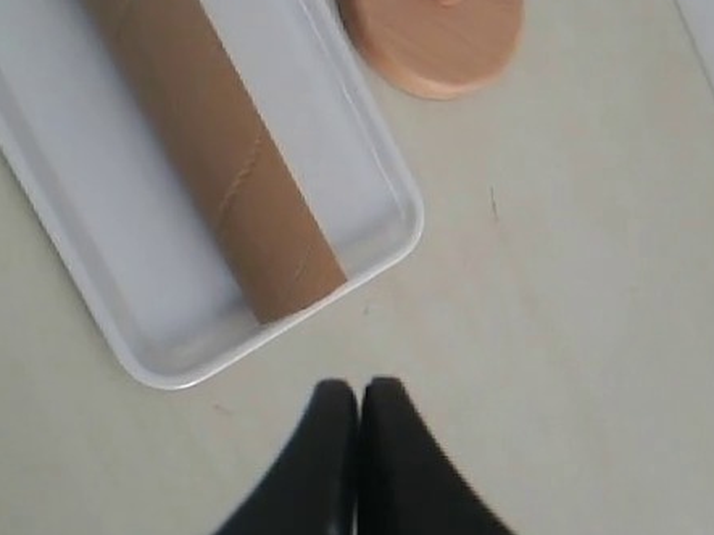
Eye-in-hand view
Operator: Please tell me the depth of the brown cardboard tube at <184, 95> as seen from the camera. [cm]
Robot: 36.8 cm
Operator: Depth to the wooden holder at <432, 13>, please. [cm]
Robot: 48.0 cm
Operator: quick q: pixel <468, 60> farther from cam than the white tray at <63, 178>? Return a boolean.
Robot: true
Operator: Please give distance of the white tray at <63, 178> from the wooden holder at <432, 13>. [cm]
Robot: 23.7 cm
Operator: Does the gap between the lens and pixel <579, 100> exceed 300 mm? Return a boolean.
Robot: true
